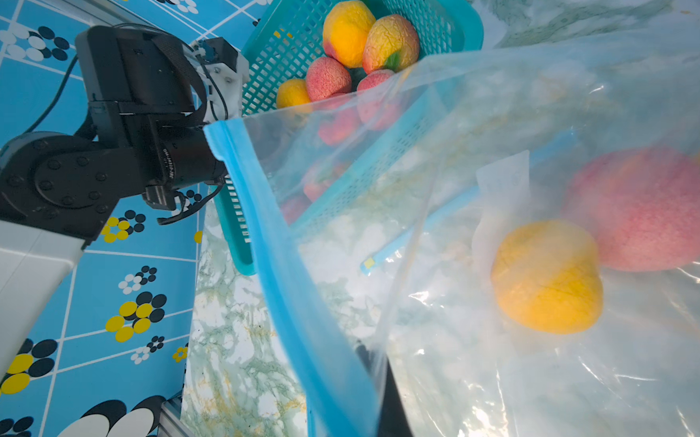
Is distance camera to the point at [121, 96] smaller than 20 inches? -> Yes
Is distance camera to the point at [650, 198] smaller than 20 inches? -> Yes
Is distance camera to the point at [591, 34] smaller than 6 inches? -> No
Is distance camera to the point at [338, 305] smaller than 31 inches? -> Yes
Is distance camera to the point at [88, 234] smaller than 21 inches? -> Yes
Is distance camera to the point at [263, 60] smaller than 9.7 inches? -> No
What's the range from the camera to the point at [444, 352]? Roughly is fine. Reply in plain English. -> The point at [444, 352] lies at roughly 11 inches from the camera.
